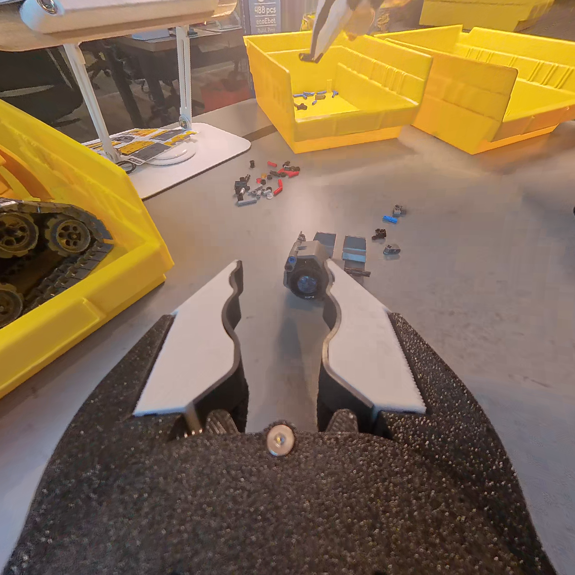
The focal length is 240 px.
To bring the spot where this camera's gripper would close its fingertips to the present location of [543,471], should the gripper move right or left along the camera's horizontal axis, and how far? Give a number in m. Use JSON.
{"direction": "right", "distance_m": 0.149}

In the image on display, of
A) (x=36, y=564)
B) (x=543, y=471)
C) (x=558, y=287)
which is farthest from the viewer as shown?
(x=558, y=287)

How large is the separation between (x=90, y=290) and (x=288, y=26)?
2.030ft

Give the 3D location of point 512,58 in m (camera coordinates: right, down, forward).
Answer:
(0.402, -0.410, 0.432)

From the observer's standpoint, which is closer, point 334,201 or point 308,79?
point 334,201

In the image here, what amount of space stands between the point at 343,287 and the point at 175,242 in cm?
22.0

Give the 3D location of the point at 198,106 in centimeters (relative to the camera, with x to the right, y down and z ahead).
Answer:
(-76.6, -156.0, 207.5)

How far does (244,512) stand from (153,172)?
0.413m

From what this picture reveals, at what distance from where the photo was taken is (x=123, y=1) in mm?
222

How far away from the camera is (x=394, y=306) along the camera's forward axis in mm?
211

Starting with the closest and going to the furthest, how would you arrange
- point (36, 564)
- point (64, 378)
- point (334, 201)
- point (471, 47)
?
point (36, 564) → point (64, 378) → point (334, 201) → point (471, 47)

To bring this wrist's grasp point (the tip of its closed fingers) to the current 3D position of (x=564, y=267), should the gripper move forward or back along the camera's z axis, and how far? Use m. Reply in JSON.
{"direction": "forward", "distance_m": 0.081}

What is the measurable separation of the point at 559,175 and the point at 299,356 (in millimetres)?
449

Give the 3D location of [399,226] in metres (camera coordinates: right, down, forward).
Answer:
(0.128, -0.069, 0.276)

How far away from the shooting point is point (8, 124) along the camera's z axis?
0.264 m

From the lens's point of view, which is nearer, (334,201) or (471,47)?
(334,201)

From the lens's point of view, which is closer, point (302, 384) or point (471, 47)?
point (302, 384)

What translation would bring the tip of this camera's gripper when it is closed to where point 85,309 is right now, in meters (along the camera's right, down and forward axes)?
(-0.137, 0.029, 0.011)

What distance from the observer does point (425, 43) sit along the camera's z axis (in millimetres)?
477

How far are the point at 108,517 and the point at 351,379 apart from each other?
0.058m

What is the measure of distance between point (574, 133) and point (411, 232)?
0.430 m

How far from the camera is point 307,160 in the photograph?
1.224 ft

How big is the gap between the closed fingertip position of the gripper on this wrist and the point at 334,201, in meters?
0.191

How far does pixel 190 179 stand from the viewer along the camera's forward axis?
34.5cm

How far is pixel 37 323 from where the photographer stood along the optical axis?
0.147m

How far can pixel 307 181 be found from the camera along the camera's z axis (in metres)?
0.337

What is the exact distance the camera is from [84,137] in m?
1.854
